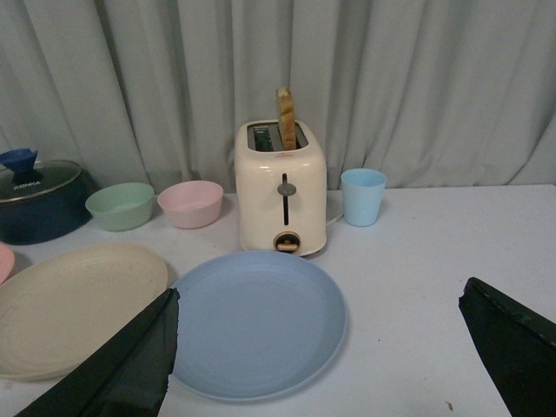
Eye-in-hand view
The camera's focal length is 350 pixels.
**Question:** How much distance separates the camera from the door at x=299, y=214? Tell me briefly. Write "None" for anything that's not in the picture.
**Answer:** None

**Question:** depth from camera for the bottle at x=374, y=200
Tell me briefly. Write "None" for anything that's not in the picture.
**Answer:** None

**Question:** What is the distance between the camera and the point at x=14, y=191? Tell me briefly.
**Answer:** About 56.0 cm.

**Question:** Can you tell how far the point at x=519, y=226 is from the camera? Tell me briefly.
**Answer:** The depth is 60.3 cm.

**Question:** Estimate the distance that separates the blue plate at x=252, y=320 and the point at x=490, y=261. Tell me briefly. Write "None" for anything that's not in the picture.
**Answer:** Best guess: 37.6 cm.

